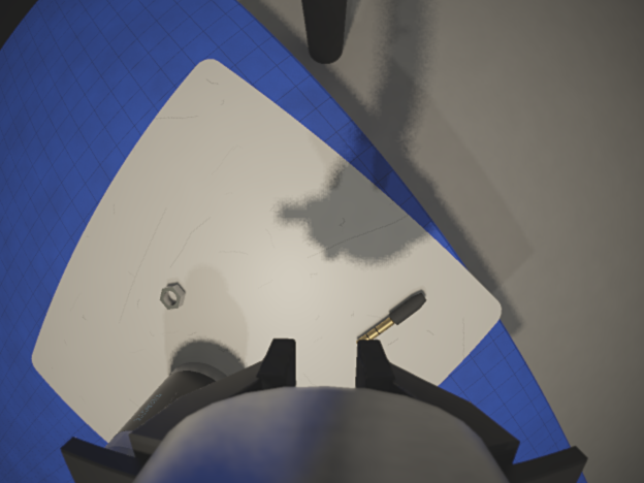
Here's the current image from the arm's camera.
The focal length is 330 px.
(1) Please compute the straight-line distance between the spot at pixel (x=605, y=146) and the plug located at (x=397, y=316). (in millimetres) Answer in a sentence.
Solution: The spot at pixel (x=605, y=146) and the plug located at (x=397, y=316) are 1094 millimetres apart.
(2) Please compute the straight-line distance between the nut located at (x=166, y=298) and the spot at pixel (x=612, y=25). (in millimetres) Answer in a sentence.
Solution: The nut located at (x=166, y=298) and the spot at pixel (x=612, y=25) are 1560 millimetres apart.
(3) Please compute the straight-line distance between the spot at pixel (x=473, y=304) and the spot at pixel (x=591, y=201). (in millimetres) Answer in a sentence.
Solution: The spot at pixel (x=473, y=304) and the spot at pixel (x=591, y=201) are 945 millimetres apart.
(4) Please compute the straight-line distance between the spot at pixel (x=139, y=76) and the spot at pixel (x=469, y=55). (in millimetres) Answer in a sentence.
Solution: The spot at pixel (x=139, y=76) and the spot at pixel (x=469, y=55) are 869 millimetres apart.
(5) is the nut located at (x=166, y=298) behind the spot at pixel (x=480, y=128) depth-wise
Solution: No.
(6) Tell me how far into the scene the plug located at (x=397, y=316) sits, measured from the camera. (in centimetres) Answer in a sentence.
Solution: Along the camera's viewing axis, the plug located at (x=397, y=316) is 21.5 centimetres out.
